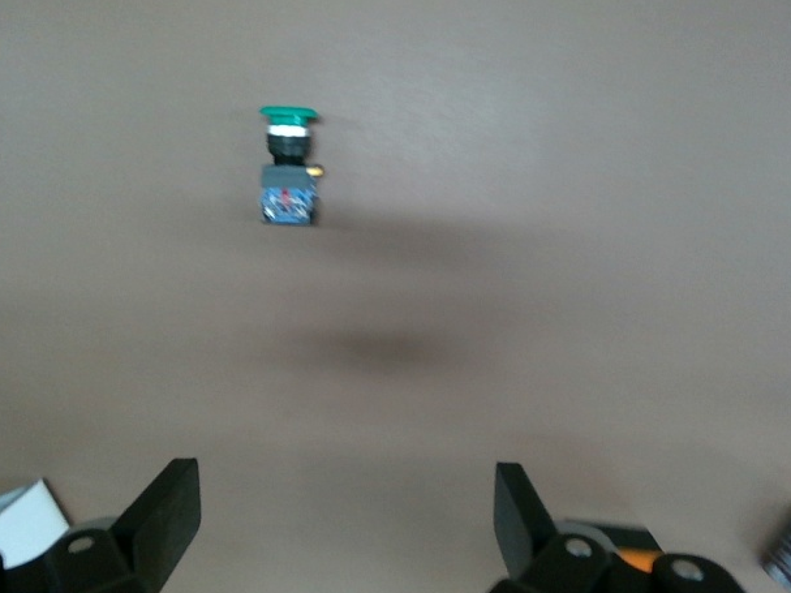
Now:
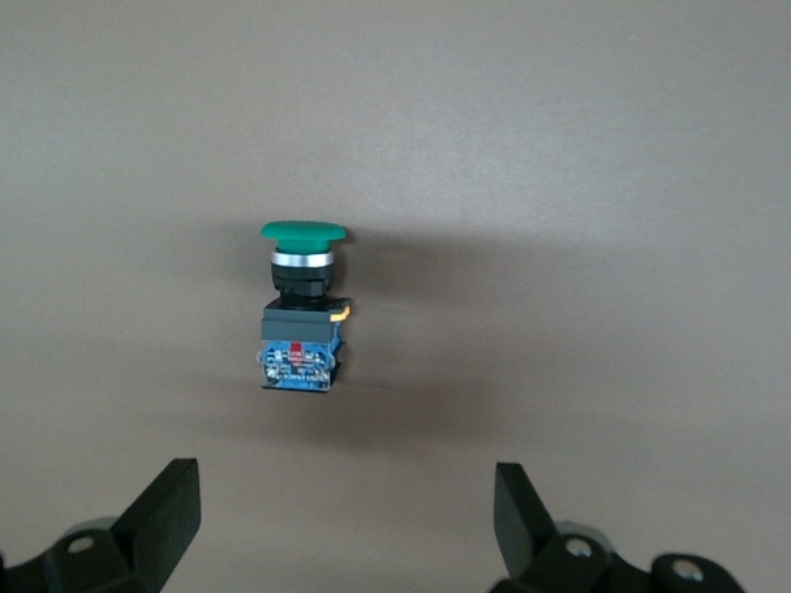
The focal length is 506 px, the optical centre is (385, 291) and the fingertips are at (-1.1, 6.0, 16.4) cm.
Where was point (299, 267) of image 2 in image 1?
[286, 136]
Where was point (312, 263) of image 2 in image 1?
[295, 134]
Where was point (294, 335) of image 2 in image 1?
[283, 184]
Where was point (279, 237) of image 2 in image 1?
[271, 114]
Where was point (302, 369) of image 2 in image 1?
[289, 208]
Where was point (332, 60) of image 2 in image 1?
out of view
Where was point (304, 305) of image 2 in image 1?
[290, 163]
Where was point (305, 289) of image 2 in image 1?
[290, 151]
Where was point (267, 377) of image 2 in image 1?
[264, 214]
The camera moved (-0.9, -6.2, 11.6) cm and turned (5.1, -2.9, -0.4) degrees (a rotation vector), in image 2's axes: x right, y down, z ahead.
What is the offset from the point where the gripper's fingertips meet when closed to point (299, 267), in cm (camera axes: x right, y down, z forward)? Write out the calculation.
Match in image 1: (286, 136)
Lens distortion: small
Corrected for the turn = (286, 136) rotated by (-5.1, 2.9, 0.4) degrees = (315, 185)
Disparity in y = 185 − 267 = -82 px
Pixels from centre = 185 − 291 = -106 px
Depth = (focal length × move down − pixels from centre × move ahead) ÷ disparity = (506 × (-6.2) − (-106) × 11.6) ÷ (-82) = (-3137.2 − (-1229.6)) ÷ (-82) = -1907.6 ÷ (-82) = 23.3 cm
Right of the camera = (x − centre x) × depth ÷ focal length = (299 − 385) × 23.3 ÷ 506 = -4.0 cm
Down from the camera = (y − centre y) × depth ÷ focal length = (267 − 291) × 23.3 ÷ 506 = -1.1 cm
From the fingertips = (right, down, depth) − fingertips = (-4.0, -1.1, 23.3) − (-1.1, 6.0, 16.4) = (-2.9, -7.1, 6.9) cm
Would the fingertips close on that exact spot? no
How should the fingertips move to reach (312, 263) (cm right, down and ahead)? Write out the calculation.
Match in image 1: (295, 134)
Lens distortion: small
Corrected for the turn = (295, 134) rotated by (-5.1, 2.9, 0.4) degrees = (324, 183)
Disparity in y = 183 − 263 = -80 px
Pixels from centre = 183 − 291 = -108 px
Depth = (focal length × move down − pixels from centre × move ahead) ÷ disparity = (506 × (-6.2) − (-108) × 11.6) ÷ (-80) = (-3137.2 − (-1252.8)) ÷ (-80) = -1884.4 ÷ (-80) = 23.6 cm
Right of the camera = (x − centre x) × depth ÷ focal length = (312 − 385) × 23.6 ÷ 506 = -3.4 cm
Down from the camera = (y − centre y) × depth ÷ focal length = (263 − 291) × 23.6 ÷ 506 = -1.3 cm
From the fingertips = (right, down, depth) − fingertips = (-3.4, -1.3, 23.6) − (-1.1, 6.0, 16.4) = (-2.3, -7.3, 7.2) cm
Would the fingertips close on that exact spot? no
